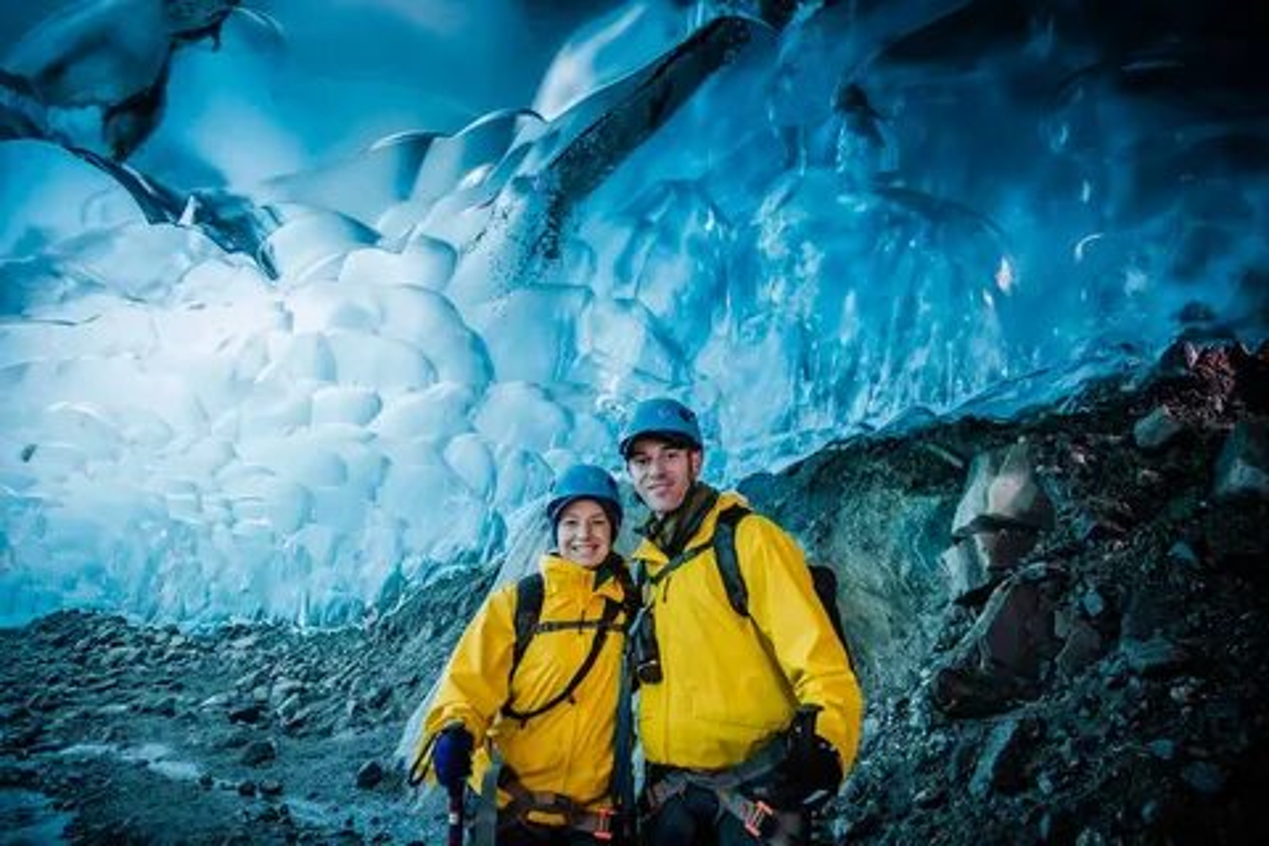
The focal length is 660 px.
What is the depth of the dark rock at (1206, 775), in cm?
332.0
